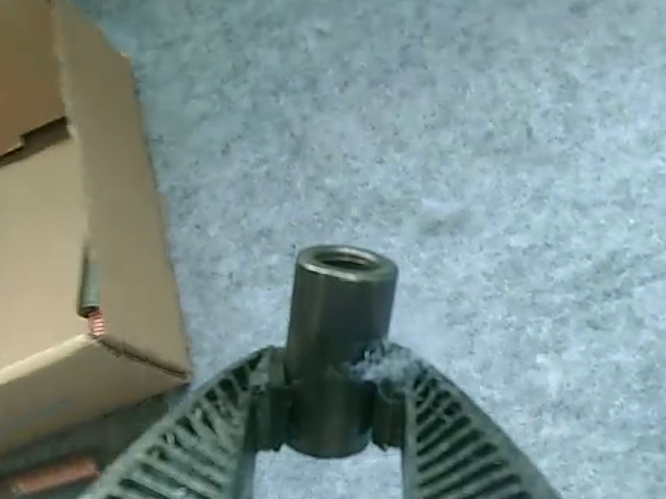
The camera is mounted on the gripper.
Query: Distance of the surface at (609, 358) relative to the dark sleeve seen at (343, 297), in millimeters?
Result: 108 millimeters
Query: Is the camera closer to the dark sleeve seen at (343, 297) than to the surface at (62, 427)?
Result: Yes
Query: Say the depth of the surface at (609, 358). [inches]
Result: 7.1 inches
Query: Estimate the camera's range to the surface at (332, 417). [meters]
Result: 0.112 meters
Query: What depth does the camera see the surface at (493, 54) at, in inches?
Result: 9.0 inches
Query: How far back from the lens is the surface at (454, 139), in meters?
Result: 0.222 meters
